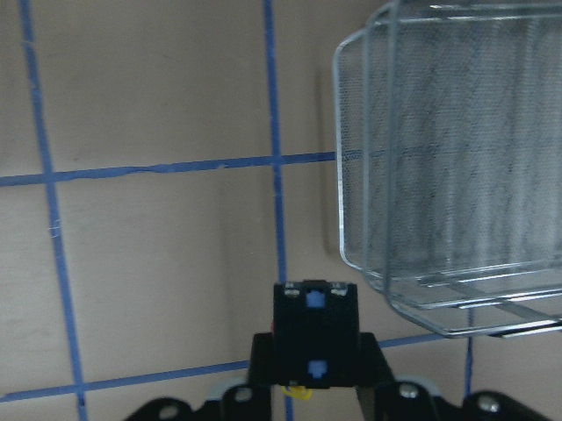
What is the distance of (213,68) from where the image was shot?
429 mm

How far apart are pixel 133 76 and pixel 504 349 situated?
0.565 m

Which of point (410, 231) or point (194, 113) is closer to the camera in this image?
point (194, 113)

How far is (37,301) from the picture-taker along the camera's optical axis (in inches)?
17.44

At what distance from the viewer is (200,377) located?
1.595ft

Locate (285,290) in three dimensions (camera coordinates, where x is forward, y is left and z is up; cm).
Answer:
(15.1, -0.1, -3.0)

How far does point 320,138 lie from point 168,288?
24.2 cm

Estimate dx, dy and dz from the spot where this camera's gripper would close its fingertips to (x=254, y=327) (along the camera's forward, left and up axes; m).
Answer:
(0.326, 0.046, -0.082)

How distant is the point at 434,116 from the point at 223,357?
365 millimetres

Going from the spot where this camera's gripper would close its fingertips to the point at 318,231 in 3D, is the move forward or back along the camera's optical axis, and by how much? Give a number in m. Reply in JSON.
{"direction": "forward", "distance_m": 0.317}

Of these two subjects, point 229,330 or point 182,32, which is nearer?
point 182,32

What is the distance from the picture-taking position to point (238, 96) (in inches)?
17.24

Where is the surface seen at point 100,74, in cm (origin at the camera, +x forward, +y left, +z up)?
(41.4, 18.5, 13.9)

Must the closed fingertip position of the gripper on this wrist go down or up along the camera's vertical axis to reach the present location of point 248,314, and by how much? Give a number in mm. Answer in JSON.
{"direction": "down", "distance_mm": 65}

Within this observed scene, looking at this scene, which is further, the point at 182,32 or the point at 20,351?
the point at 20,351

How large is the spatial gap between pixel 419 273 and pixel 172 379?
31.5cm

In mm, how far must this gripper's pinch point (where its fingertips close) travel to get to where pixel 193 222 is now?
317

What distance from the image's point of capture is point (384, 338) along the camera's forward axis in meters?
0.512

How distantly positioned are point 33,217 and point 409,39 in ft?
1.427

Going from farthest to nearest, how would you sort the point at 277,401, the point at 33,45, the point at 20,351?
the point at 277,401 → the point at 20,351 → the point at 33,45

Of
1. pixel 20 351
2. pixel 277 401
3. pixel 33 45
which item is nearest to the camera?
pixel 33 45

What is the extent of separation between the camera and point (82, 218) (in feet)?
1.430

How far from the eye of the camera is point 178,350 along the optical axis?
0.477 m

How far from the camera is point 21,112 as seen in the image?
410mm

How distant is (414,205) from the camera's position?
0.457 m

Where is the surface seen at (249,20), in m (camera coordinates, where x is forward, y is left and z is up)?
(0.427, 0.034, 0.199)

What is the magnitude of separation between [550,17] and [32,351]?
0.678 m
